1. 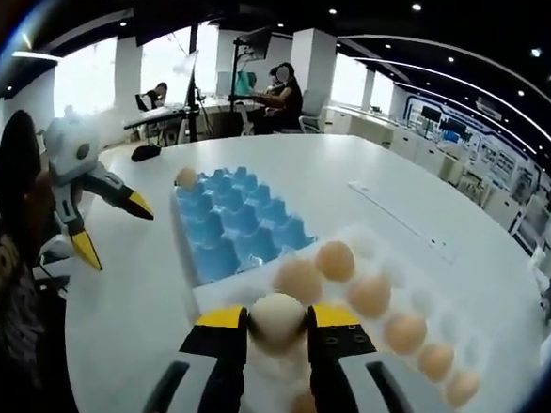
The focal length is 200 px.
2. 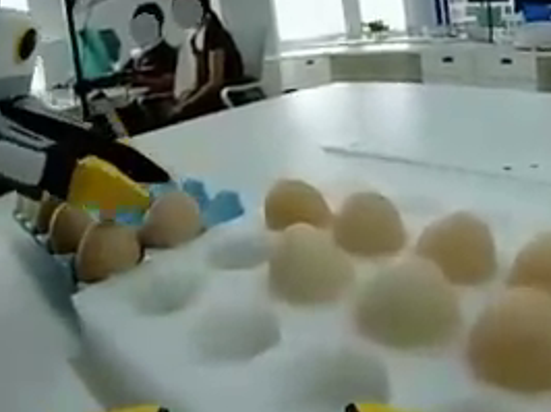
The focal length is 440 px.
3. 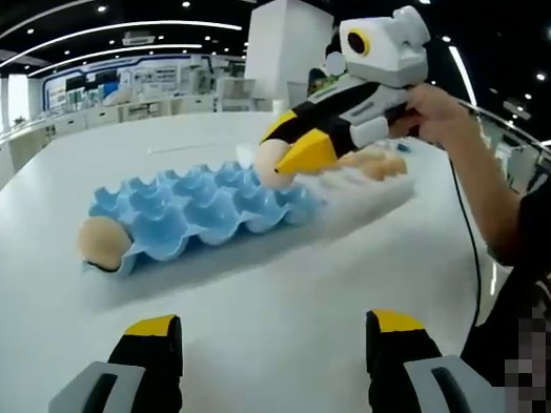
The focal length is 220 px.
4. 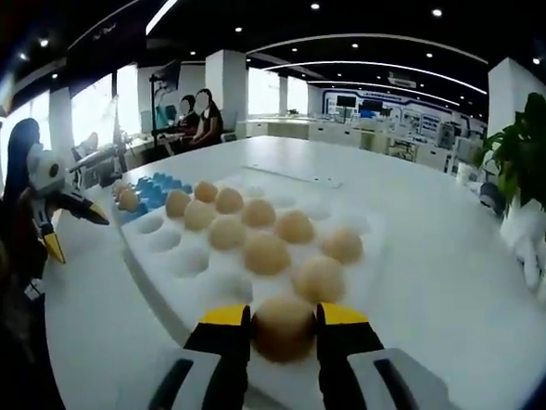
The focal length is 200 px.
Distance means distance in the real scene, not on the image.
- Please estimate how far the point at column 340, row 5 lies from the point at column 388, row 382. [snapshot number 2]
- around 6216 mm
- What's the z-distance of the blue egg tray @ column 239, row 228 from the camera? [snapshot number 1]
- around 242 mm
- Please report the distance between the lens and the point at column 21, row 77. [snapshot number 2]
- around 253 mm
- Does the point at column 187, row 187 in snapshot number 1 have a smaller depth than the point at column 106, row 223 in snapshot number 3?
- no
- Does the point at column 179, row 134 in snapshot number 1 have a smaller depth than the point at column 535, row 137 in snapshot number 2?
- no
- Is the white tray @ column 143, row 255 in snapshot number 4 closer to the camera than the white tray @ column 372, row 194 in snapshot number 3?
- yes
